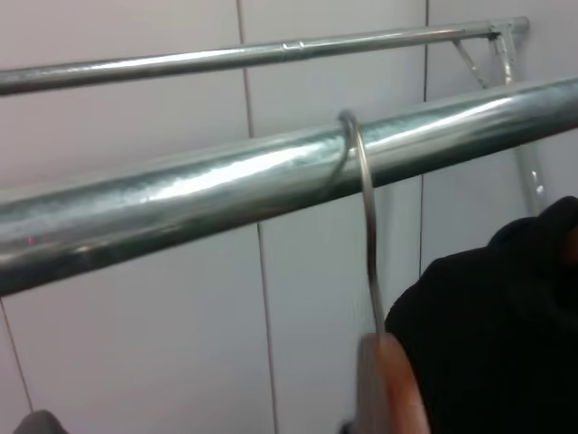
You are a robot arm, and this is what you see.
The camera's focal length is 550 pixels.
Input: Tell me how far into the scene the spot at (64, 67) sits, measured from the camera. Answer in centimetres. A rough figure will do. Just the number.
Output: 56
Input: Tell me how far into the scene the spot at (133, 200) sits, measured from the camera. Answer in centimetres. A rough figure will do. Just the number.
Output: 15
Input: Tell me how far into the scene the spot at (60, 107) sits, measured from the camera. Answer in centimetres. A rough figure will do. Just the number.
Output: 70
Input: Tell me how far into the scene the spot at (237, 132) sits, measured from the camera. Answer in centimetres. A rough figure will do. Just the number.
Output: 85
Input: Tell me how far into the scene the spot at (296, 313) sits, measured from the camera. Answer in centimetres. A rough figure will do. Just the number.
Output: 101
